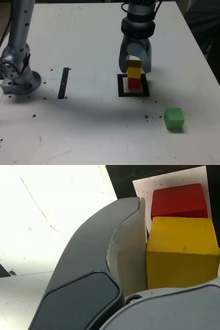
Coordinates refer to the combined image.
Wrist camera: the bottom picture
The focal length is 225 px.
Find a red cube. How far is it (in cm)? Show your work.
Pixel: (178, 200)
Opposite edges: (151, 203), (205, 200)
Size in the image = √((205 − 151)² + (203 − 200)²) = 54 px
Real size ≈ 4.0 cm
Distance = focal length × real size / size in the image = 225 × 4.0 / 54 = 16.7 cm
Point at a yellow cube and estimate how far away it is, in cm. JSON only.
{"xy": [181, 252], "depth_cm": 12.0}
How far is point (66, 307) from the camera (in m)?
0.064
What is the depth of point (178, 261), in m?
0.122
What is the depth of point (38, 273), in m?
0.272
